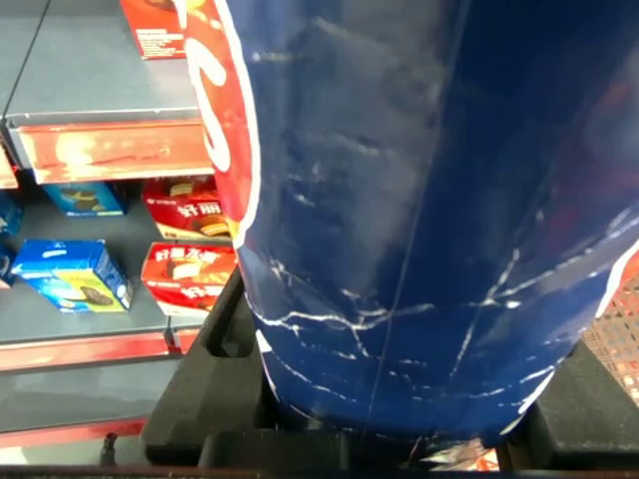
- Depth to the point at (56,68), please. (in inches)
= 12.9
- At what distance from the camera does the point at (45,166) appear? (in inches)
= 12.4
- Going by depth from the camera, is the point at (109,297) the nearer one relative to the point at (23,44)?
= no
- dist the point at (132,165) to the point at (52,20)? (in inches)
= 5.8
